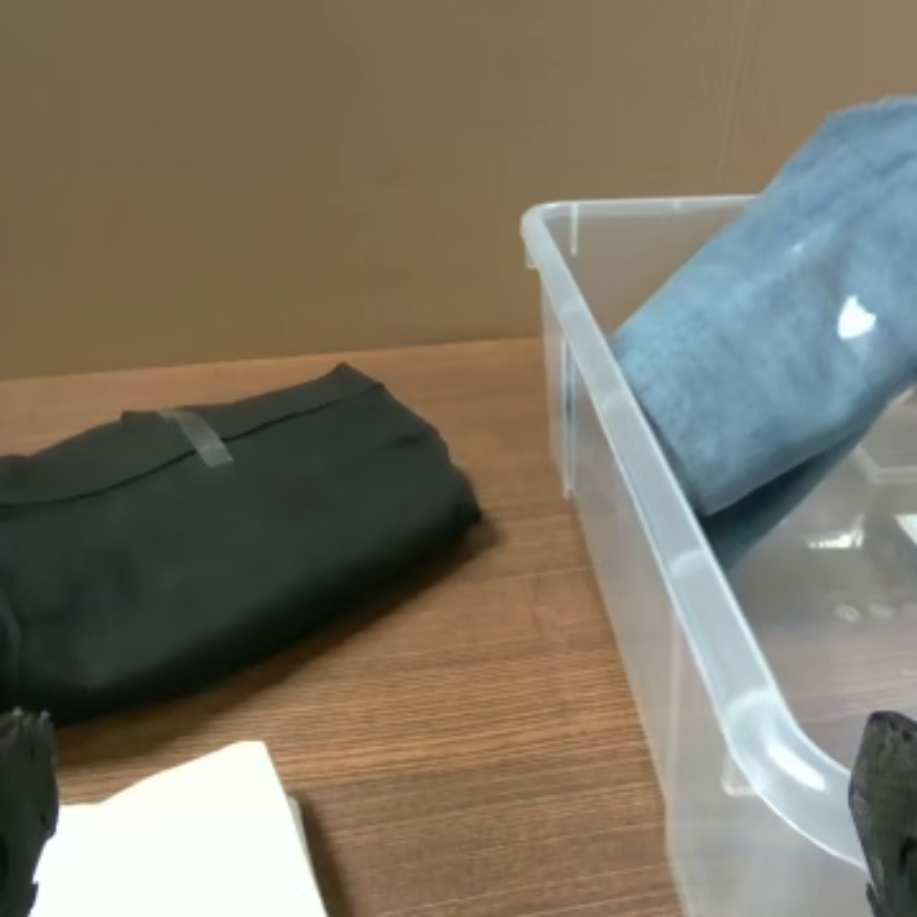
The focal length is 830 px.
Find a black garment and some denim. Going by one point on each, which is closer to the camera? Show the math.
Black garment: at (133, 561), depth ~ 34.3 cm
Denim: at (841, 289), depth ~ 29.3 cm
Compare the depths: 29.3 < 34.3
Answer: denim
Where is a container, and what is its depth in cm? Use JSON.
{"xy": [852, 625], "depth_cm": 35.1}
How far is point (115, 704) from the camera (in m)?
0.302
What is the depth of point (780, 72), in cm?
55.0
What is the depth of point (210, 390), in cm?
57.2
